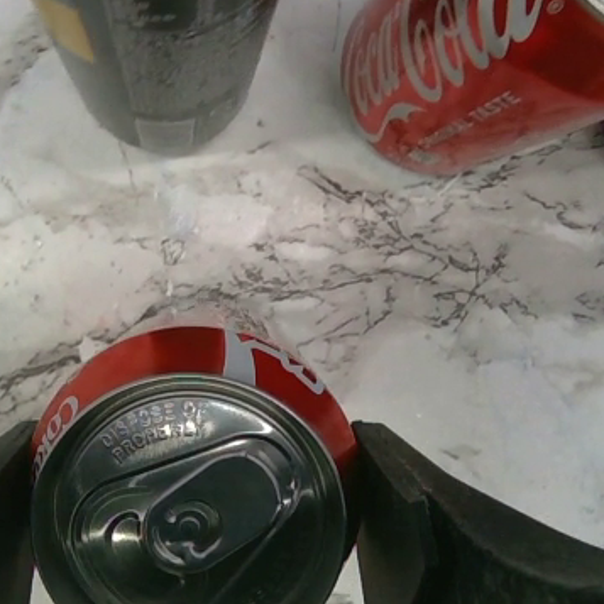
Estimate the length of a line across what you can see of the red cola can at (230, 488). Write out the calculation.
Real size ≈ 5.4 cm
Endpoints: (34, 488), (349, 488)
Size in the image = 349 - 34 = 315 px
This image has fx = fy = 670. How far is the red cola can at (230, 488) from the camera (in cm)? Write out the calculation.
Depth = focal length × real size / size in the image = 670 × 5.4 / 315 = 11.5 cm
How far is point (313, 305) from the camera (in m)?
0.230
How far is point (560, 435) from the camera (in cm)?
24.4
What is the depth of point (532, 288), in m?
0.236
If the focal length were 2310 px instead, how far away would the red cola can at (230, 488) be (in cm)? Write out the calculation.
Depth = focal length × real size / size in the image = 2310 × 5.4 / 315 = 39.6 cm
